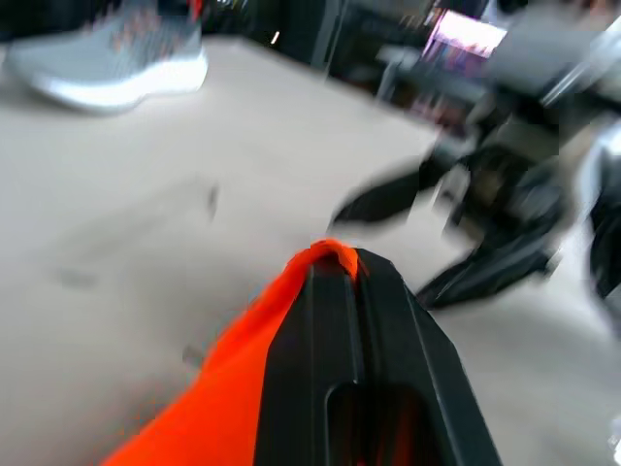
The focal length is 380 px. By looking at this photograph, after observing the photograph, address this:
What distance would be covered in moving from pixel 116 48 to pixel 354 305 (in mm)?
467

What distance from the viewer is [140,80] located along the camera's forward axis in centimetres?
45.0

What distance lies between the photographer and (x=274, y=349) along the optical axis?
0.065m

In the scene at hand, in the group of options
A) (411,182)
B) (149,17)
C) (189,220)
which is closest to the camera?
(411,182)

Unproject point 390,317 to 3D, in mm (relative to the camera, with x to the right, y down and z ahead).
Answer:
(14, 14, 66)

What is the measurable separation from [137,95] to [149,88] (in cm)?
3.4

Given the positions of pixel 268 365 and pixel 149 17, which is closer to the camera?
pixel 268 365

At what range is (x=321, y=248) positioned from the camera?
0.310 ft

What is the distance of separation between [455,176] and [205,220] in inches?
7.89

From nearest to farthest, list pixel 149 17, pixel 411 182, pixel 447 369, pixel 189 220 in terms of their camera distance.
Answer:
1. pixel 447 369
2. pixel 411 182
3. pixel 189 220
4. pixel 149 17

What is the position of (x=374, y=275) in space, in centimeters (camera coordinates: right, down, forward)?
(1.3, 0.8, 7.8)

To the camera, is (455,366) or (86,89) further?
(86,89)

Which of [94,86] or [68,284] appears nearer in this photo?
[68,284]

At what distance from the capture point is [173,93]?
51.4 centimetres

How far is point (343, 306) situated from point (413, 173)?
15.8 centimetres

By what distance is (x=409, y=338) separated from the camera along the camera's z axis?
63 millimetres

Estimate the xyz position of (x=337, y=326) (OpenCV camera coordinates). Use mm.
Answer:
(4, 15, 64)

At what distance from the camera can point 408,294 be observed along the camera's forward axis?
7.3 centimetres

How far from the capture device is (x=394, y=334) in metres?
0.063

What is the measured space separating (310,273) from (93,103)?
41.7 cm

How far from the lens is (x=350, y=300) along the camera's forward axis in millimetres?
70

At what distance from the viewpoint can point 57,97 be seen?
375 mm

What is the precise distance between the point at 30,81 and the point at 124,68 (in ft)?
0.313
